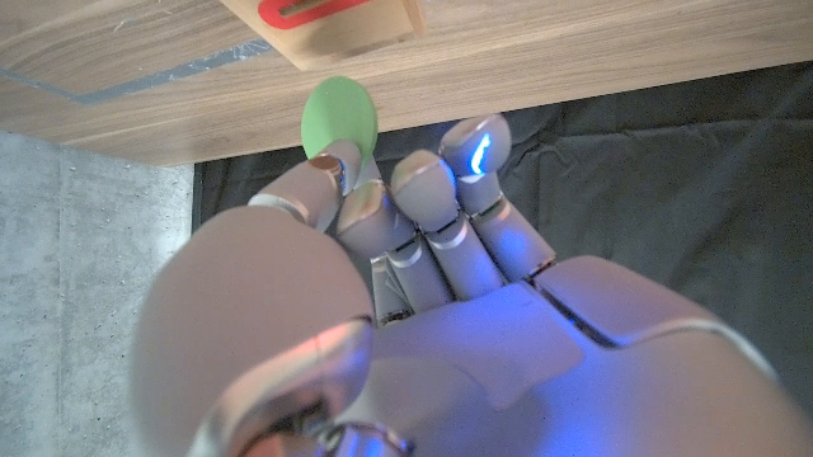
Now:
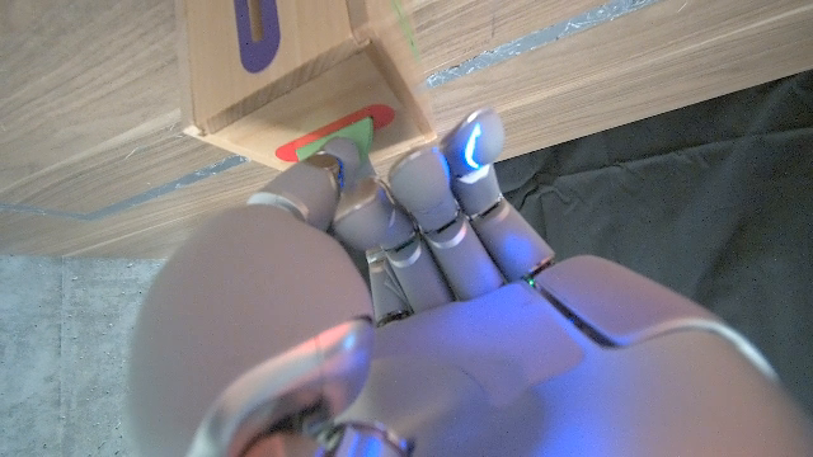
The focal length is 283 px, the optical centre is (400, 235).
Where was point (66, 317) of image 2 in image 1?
[64, 205]
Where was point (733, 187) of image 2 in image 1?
[737, 171]
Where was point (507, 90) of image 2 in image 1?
[517, 18]
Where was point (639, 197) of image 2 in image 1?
[639, 169]
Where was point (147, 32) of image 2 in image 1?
out of view
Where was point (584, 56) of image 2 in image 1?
out of view
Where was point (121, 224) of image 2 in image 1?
[116, 115]
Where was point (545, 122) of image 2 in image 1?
[556, 69]
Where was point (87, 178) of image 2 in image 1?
[76, 49]
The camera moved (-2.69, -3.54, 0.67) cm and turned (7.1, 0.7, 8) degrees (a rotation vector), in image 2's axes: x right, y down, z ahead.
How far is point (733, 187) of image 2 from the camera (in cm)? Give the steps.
Match in image 1: (737, 171)
Lens distortion: small
Corrected for the turn = (737, 171) rotated by (-7.1, -0.7, -8) degrees = (710, 164)
Shift in x = 710 − 733 = -23 px
Pixels from centre = 710 − 400 = 310 px
Depth = (focal length × move right − pixels from centre × move ahead) / shift = (283 × (-2.69) − 310 × 0.67) / (-23) = (-761.27 − 207.7) / (-23) = -968.97 / (-23) = 42.1 cm
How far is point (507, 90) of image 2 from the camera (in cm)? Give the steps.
Match in image 1: (517, 18)
Lens distortion: small, but non-square pixels can throw off triangulation
Depth ≈ 29.7 cm
